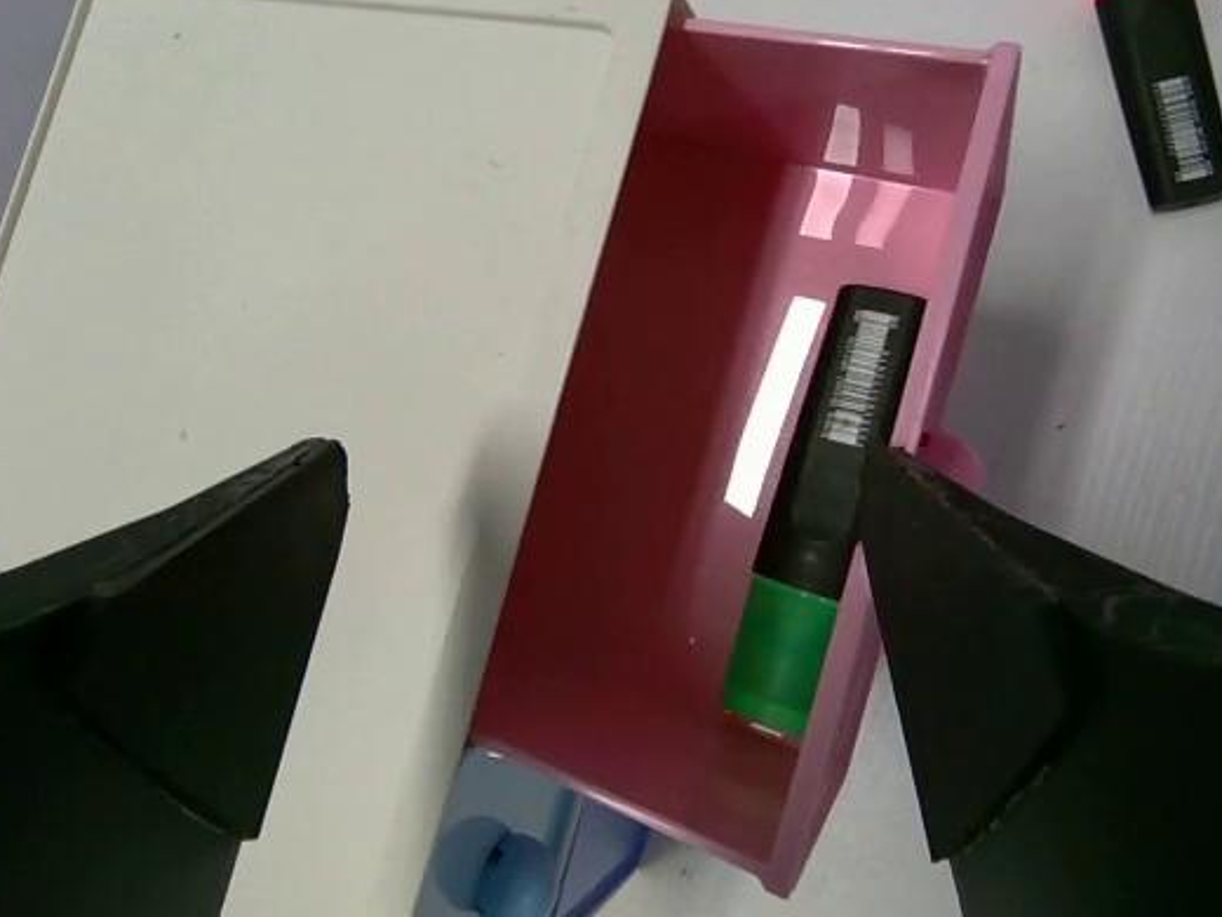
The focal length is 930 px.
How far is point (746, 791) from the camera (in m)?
0.183
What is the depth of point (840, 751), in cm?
17.2
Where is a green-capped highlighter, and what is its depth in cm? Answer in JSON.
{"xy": [818, 506], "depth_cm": 21.1}
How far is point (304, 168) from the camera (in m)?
0.207
